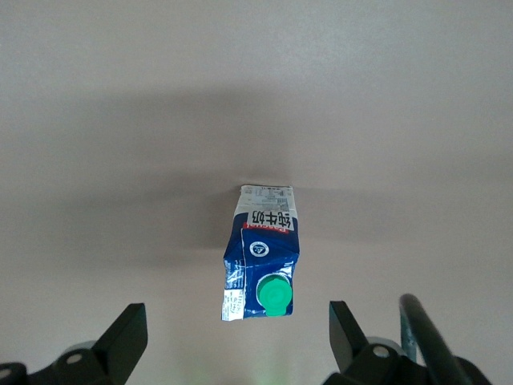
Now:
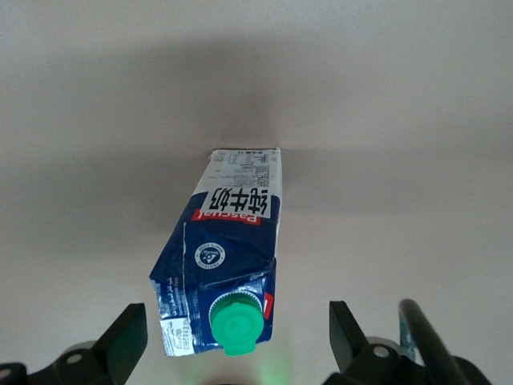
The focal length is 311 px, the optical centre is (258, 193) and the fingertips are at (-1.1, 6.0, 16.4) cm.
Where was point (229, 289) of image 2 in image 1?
[271, 271]
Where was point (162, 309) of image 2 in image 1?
[227, 281]
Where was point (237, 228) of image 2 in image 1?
[274, 234]
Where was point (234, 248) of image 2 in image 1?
[274, 245]
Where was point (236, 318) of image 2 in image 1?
[275, 290]
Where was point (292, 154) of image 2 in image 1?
[301, 192]
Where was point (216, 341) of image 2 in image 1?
[261, 306]
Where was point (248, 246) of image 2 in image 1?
[283, 245]
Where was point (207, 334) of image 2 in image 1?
[254, 302]
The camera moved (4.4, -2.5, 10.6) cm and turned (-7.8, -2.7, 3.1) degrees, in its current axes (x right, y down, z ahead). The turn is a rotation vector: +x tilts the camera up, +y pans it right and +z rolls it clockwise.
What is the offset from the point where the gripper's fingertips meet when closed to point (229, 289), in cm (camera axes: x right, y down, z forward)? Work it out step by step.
Same point in image 1: (271, 271)
Lens distortion: small
Without the rotation = (271, 271) rotated by (7.8, 2.7, -3.1) degrees = (288, 226)
Parallax in y = 226 - 289 = -63 px
Pixels from centre = 226 - 193 = 33 px
Depth = (focal length * move down - pixels from centre * move ahead) / parallax = (311 * (-2.5) - 33 * 10.6) / (-63) = (-777.5 - 349.8) / (-63) = -1127.3 / (-63) = 17.9 cm
Right of the camera = (x - centre x) * depth / focal length = (229 - 258) * 17.9 / 311 = -1.7 cm
Down from the camera = (y - centre y) * depth / focal length = (289 - 193) * 17.9 / 311 = 5.5 cm
From the fingertips = (right, down, depth) - fingertips = (-1.7, 5.5, 17.9) - (-1.1, 6.0, 16.4) = (-0.6, -0.5, 1.5) cm
Between the fingers? no
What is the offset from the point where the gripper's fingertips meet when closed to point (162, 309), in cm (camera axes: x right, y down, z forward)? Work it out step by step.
Same point in image 1: (227, 281)
Lens distortion: small
Without the rotation = (227, 281) rotated by (7.8, 2.7, -3.1) degrees = (246, 238)
Parallax in x = 246 - 162 = 84 px
Pixels from centre = 246 - 258 = -12 px
Depth = (focal length * move right - pixels from centre * move ahead) / parallax = (311 * 4.4 - (-12) * 10.6) / 84 = (1368.4 - (-127.2)) / 84 = 1495.6 / 84 = 17.8 cm
Right of the camera = (x - centre x) * depth / focal length = (162 - 258) * 17.8 / 311 = -5.5 cm
Down from the camera = (y - centre y) * depth / focal length = (309 - 193) * 17.8 / 311 = 6.6 cm
From the fingertips = (right, down, depth) - fingertips = (-5.5, 6.6, 17.8) - (-1.1, 6.0, 16.4) = (-4.4, 0.6, 1.4) cm
Between the fingers? maybe
